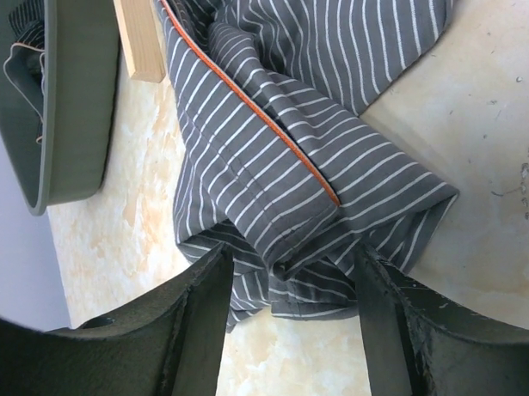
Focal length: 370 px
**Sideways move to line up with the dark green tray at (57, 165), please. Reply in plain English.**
I'd say 21.7 cm left.

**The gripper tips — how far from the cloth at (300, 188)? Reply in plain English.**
I estimate 2.8 cm.

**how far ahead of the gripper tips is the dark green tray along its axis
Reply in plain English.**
Roughly 16.5 cm.

